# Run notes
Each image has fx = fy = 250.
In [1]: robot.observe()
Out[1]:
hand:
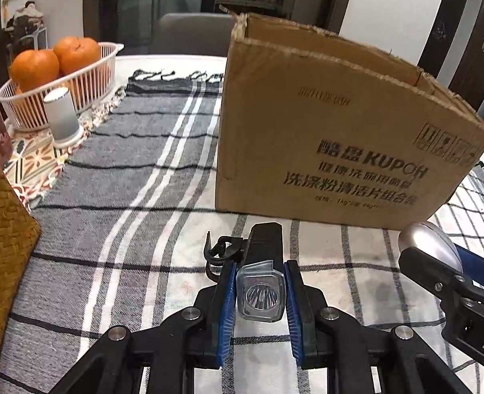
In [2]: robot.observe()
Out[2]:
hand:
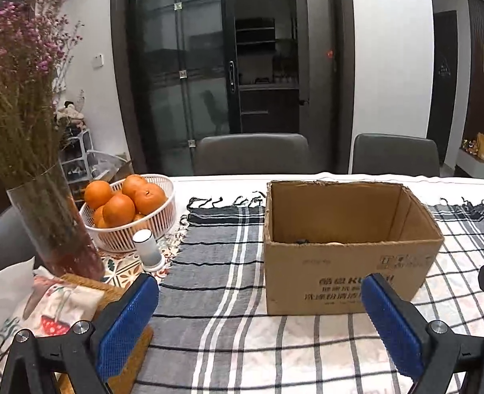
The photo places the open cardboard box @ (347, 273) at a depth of 27 centimetres.
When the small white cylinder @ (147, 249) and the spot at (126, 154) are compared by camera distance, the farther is the spot at (126, 154).
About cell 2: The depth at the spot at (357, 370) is 23 centimetres.
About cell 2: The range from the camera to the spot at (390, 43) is 108 centimetres.
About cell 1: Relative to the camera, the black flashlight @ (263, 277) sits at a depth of 10 centimetres.
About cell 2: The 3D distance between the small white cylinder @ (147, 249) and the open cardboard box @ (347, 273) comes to 33 centimetres.
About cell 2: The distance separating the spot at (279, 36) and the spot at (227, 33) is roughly 205 centimetres.
